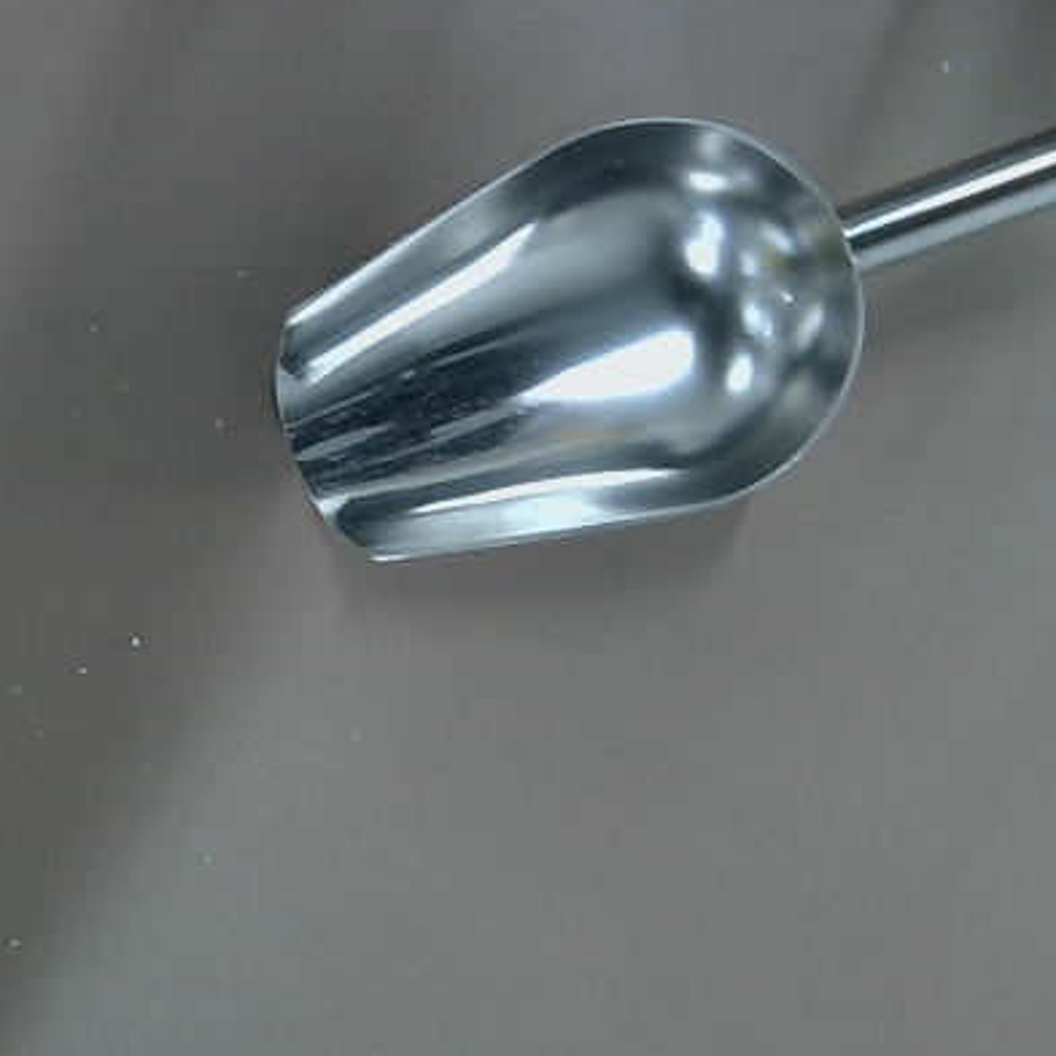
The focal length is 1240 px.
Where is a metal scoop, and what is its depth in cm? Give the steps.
Location: (618, 338)
Endpoints: (723, 128), (779, 468)
Span in pixels = √((779 - 723)² + (468 - 128)²) = 345 px
Real span ≈ 8.4 cm
Depth = focal length × real span / span in pixels = 1240 × 8.4 / 345 = 30.2 cm
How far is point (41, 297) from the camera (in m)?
0.346
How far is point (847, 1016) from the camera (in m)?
0.330
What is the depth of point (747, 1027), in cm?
33.0
